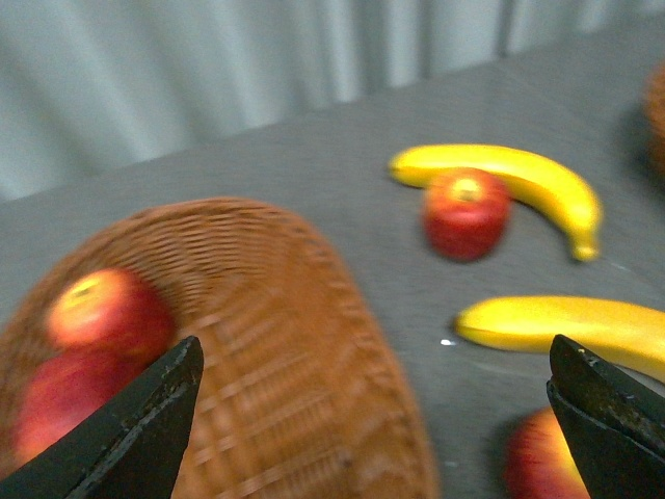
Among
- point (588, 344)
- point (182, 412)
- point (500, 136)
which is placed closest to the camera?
point (182, 412)

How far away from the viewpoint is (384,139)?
47.8cm

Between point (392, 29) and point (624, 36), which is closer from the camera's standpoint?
point (392, 29)

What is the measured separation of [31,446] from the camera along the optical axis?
0.220 meters

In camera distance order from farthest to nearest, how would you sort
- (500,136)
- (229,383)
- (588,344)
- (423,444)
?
(500,136)
(229,383)
(588,344)
(423,444)

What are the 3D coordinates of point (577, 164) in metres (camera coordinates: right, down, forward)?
(0.242, -0.090, 0.407)

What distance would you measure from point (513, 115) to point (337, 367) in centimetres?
37.7

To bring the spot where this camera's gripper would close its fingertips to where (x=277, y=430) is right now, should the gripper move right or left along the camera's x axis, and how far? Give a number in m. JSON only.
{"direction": "left", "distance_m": 0.043}

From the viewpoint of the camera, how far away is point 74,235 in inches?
17.21

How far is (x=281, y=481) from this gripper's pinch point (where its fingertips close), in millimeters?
185

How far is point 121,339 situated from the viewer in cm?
26.2

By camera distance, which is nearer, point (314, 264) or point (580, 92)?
point (314, 264)

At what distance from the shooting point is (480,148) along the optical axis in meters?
0.386

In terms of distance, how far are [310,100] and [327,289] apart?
367 mm

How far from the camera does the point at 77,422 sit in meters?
0.220

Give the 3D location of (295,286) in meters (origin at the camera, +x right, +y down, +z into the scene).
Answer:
(-0.027, 0.022, 0.307)

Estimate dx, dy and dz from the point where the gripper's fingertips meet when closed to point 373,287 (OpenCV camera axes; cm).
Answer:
(2.5, 0.4, 23.9)

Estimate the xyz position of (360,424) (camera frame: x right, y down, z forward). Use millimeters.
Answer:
(16, 95, 234)

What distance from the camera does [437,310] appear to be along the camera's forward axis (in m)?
0.321

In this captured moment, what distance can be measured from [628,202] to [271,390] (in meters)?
0.346

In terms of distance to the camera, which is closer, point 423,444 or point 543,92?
point 423,444

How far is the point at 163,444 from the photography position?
0.265 ft

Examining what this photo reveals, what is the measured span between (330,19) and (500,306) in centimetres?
38.3

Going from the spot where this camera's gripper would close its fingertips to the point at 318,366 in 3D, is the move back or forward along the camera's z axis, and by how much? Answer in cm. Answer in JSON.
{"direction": "forward", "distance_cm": 18.2}

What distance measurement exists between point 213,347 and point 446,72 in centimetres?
49.3

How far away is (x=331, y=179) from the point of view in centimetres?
44.1

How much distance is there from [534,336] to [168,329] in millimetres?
256
